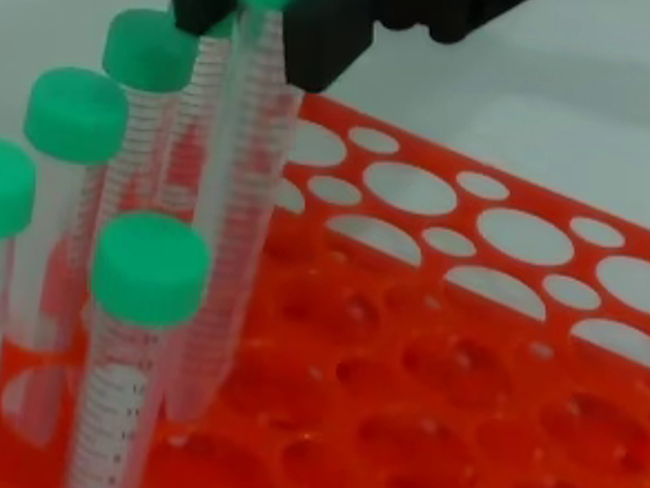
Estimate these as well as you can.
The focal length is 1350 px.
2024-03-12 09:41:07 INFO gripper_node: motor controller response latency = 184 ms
I need the depth offset of the spot at pixel (526, 364) relative to the rack at (488, 475), please. I need it in cm.

6.5cm

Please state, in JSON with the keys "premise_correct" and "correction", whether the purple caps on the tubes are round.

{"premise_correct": false, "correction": "The caps on the tubes are round, but they are green rather than purple."}

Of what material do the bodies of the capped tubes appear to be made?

Translucent plastic

camera to the spot at pixel (395, 217) distance pls
I need it in cm.

42.0cm

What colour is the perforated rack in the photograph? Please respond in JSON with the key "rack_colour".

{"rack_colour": "red"}

does the tube at (243, 163) exceed 17cm in distance from the camera
(Y/N)

Y

Measured from the camera, is the spot at pixel (613, 152) farther than the spot at pixel (143, 163)? (Y/N)

Y

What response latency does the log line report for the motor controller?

184 ms

